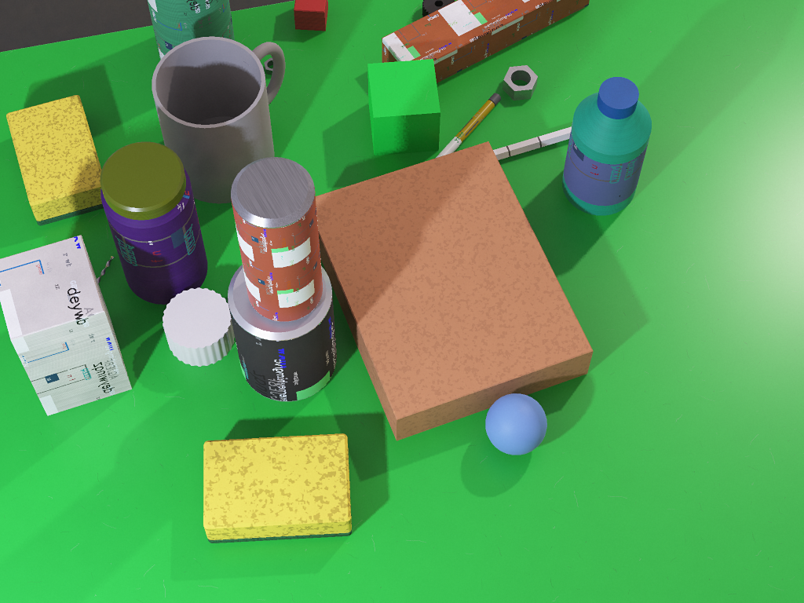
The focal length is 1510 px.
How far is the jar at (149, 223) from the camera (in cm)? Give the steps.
Actual size ≈ 6.4 cm
Edges: (112, 235), (196, 209)
Apparent size = sqrt((196 - 112)^2 + (235 - 209)^2) = 88 px
Distance from the camera = focal length * actual size / apparent size = 1510 * 6.4 / 88 = 109.8 cm
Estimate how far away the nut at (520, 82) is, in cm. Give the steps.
Actual size ≈ 3.0 cm
Edges: (520, 66), (520, 99)
Apparent size = 99 - 66 = 33 px
Distance from the camera = focal length * actual size / apparent size = 1510 * 3.0 / 33 = 137.3 cm
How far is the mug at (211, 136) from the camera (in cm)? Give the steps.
Actual size ≈ 13.4 cm
Edges: (205, 201), (222, 37)
Apparent size = sqrt((222 - 205)^2 + (201 - 37)^2) = 165 px
Distance from the camera = focal length * actual size / apparent size = 1510 * 13.4 / 165 = 122.6 cm
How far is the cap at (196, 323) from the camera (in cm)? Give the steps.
Actual size ≈ 6.0 cm
Edges: (190, 289), (205, 365)
Apparent size = sqrt((205 - 190)^2 + (365 - 289)^2) = 77 px
Distance from the camera = focal length * actual size / apparent size = 1510 * 6.0 / 77 = 117.7 cm
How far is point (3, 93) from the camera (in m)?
1.282
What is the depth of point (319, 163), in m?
1.250
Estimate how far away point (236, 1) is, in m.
1.727
